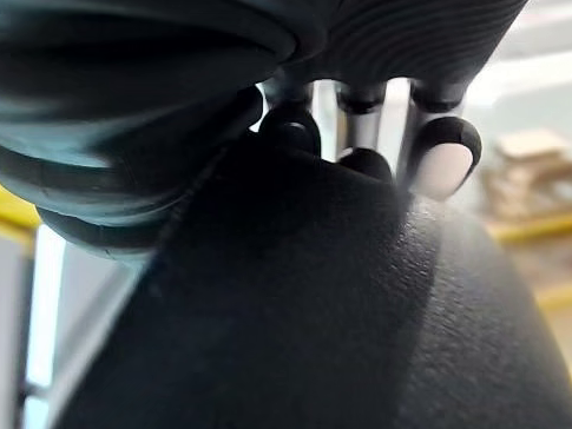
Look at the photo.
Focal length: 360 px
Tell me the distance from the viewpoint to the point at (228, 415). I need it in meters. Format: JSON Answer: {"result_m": 0.048}
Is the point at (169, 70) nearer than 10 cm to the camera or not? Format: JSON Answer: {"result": true}
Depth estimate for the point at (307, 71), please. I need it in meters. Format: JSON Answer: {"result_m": 0.100}
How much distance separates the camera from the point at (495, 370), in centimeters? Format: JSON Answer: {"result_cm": 5.6}
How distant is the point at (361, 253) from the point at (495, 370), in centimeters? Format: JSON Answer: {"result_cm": 2.8}
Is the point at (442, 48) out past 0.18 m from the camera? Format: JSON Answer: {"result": false}
